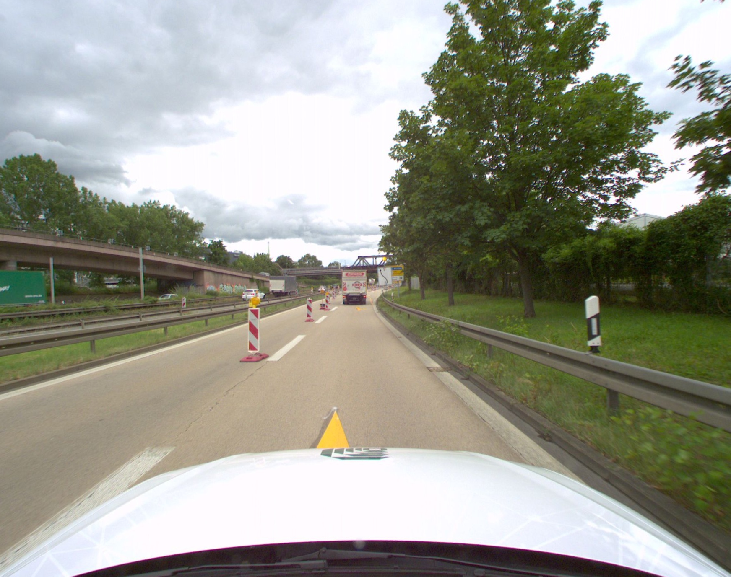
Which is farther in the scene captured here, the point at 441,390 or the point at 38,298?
the point at 38,298

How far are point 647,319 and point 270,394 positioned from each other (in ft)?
35.6

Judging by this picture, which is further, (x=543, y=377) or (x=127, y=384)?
(x=127, y=384)

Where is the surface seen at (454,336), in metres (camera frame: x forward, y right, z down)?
(10.21, 2.19, 1.18)

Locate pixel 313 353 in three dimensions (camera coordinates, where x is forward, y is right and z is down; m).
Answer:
(10.80, -1.41, 1.72)

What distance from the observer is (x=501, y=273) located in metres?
30.7

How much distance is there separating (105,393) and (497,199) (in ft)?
42.9

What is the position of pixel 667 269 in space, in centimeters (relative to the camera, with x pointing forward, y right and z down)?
(1384, 987, -61)

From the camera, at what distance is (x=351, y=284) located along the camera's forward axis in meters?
40.8

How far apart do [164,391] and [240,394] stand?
1.30m

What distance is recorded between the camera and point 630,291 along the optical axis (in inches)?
629

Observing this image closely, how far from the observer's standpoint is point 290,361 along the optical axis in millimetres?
9455

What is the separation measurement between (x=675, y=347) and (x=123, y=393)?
9898 mm

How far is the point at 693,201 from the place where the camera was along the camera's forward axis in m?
12.8

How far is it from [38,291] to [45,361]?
31.7 metres

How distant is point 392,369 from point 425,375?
0.87 metres

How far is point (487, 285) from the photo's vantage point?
3398 centimetres

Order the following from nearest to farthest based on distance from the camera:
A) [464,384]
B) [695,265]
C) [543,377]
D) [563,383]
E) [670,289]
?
[563,383] < [543,377] < [464,384] < [695,265] < [670,289]

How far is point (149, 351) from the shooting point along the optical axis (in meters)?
11.2

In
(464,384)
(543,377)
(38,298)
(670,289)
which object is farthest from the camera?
(38,298)

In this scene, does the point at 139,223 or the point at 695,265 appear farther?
the point at 139,223

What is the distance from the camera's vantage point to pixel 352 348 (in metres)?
11.8

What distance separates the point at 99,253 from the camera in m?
48.4
